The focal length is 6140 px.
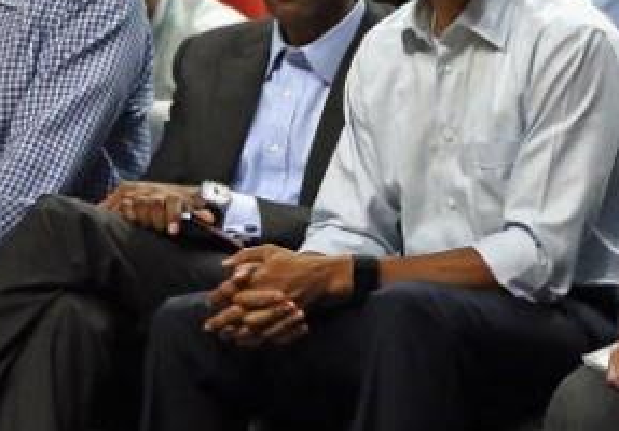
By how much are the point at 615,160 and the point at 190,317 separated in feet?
3.42

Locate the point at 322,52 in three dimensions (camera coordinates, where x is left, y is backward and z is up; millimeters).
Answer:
(-27, -12965, 344)

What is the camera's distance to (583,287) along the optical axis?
38.8 feet

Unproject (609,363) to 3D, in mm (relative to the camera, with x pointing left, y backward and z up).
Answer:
(-532, -10890, -262)

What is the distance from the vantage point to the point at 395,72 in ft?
39.5

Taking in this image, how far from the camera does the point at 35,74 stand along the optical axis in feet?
41.2

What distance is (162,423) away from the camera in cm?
1128

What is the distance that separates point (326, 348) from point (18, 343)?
62cm

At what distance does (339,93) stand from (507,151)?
1.02 metres

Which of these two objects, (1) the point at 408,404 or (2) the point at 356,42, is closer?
(1) the point at 408,404

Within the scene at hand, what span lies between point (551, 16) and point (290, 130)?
3.94ft

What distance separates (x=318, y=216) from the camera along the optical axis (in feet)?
39.4

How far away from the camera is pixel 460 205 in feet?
38.5

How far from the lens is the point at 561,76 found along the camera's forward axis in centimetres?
1166

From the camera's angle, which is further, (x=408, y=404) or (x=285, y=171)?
(x=285, y=171)

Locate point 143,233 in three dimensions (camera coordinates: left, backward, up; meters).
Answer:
(0.32, -11.79, -0.04)

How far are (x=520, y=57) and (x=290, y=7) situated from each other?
55.1 inches

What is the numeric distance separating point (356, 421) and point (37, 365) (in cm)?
81

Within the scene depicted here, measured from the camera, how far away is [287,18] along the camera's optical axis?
43.0 ft

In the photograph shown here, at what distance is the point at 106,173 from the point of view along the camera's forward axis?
1281 cm
